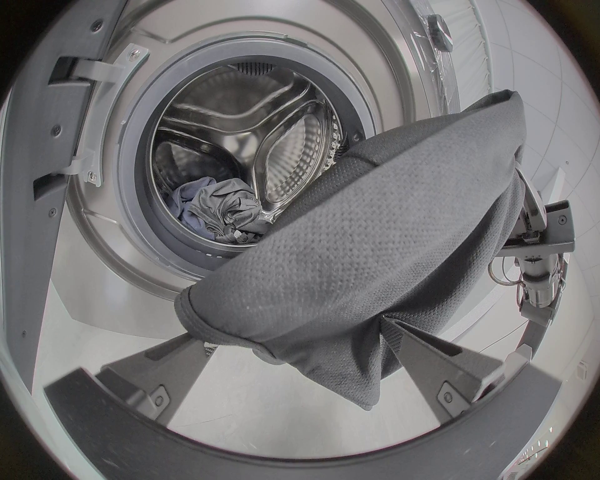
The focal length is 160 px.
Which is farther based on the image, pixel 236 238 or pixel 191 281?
pixel 236 238

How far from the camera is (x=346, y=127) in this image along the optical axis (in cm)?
18.9

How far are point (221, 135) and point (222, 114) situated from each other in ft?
0.160

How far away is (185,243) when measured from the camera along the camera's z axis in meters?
0.230

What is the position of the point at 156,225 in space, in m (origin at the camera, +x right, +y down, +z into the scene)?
(-0.187, -0.018, 0.169)

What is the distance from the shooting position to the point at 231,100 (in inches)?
11.13

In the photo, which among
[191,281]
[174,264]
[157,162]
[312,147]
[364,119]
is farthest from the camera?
[312,147]

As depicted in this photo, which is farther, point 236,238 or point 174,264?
point 236,238

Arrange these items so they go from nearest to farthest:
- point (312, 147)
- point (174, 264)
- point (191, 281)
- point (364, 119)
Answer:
point (364, 119) → point (174, 264) → point (191, 281) → point (312, 147)

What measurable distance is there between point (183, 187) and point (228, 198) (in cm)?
9.9

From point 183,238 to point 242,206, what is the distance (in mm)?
131

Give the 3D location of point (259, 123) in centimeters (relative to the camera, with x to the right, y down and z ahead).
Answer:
(-9.7, -28.3, 34.0)

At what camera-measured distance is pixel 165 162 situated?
320mm

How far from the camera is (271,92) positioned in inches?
12.28

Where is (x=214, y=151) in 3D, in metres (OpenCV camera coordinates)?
(-0.213, -0.221, 0.349)

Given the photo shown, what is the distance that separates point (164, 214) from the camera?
7.64 inches

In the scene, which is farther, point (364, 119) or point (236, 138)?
point (236, 138)

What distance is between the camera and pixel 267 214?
21.79 inches

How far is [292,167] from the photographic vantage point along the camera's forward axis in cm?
50.6

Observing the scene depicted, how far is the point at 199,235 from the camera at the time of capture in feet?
0.873

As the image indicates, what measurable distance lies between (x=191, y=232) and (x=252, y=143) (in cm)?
26.7

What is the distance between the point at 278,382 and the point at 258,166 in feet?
2.249

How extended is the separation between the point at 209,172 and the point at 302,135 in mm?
287
